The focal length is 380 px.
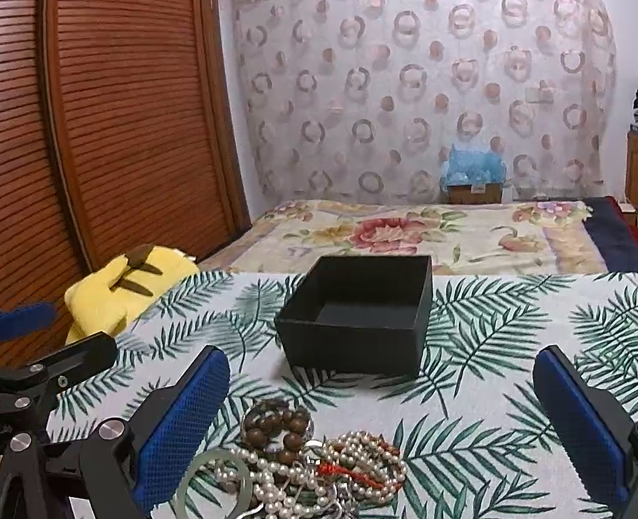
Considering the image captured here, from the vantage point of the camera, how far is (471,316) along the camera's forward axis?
14.36 inches

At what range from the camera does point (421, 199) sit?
2201 mm

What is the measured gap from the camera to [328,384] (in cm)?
32.5

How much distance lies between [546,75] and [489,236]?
1229mm

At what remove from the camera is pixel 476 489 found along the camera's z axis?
0.651 feet

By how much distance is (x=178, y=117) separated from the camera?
1222mm

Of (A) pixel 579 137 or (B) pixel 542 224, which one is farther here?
(A) pixel 579 137

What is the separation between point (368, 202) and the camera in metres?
2.321

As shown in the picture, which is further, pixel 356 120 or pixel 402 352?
pixel 356 120

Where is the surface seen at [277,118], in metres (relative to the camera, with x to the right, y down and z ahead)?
(-0.286, -0.892, 2.285)

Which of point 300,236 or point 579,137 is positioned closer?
point 300,236

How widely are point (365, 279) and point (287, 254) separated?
864 millimetres

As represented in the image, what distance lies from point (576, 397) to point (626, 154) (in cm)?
239.4

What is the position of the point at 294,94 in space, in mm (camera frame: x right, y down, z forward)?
(-182, -1014, 2181)

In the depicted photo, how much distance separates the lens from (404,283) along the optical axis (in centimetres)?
40.1

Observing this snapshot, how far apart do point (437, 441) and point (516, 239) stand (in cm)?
105.2

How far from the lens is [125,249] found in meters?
1.028

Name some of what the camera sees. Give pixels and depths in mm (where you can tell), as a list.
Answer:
- wooden wardrobe (49, 91)
- floral bed (420, 232): 1287 mm
- empty black open box (362, 314): 409 mm
- pale green jade bangle (214, 491)
- dark wooden bead bracelet (274, 428)
